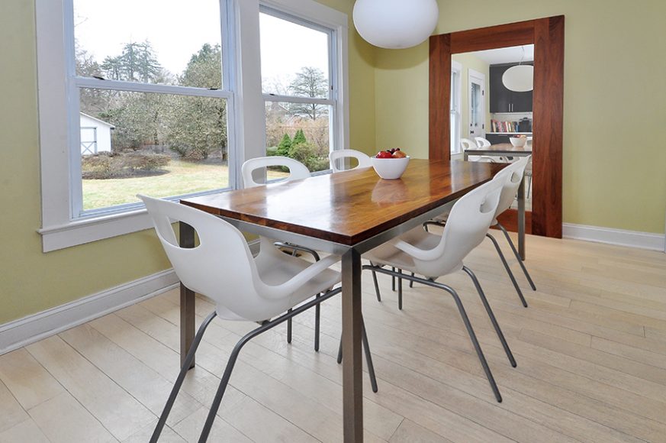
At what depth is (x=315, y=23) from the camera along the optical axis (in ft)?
12.4

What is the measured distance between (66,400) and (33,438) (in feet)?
0.64

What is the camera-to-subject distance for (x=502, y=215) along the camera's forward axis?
4125 mm

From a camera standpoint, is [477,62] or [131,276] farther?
[477,62]

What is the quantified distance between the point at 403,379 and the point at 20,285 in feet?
6.02

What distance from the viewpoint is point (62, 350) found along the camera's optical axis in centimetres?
195

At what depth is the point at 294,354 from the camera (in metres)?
1.90

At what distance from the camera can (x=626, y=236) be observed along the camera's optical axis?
352 cm

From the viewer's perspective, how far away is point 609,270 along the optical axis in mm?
2914

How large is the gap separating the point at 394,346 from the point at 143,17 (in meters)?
2.33

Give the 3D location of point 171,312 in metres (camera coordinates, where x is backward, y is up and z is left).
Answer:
(-2.36, -0.51, 0.91)

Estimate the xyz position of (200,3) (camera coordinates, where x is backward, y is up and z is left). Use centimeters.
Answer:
(-283, 146, 89)

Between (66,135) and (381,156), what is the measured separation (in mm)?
1590

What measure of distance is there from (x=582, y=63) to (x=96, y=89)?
364cm

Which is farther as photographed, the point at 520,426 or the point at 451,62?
the point at 451,62

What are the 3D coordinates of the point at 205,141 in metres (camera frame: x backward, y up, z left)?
(-2.93, 0.55, 0.89)

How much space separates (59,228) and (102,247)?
26 cm

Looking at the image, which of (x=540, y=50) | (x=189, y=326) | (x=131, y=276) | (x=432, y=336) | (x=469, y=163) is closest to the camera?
(x=189, y=326)

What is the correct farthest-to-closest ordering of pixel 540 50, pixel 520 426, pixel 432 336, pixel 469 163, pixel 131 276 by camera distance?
pixel 540 50
pixel 469 163
pixel 131 276
pixel 432 336
pixel 520 426

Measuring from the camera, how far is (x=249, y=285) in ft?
3.66

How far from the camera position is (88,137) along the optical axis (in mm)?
2270

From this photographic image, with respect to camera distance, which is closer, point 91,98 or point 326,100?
point 91,98

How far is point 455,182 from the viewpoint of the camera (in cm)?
199
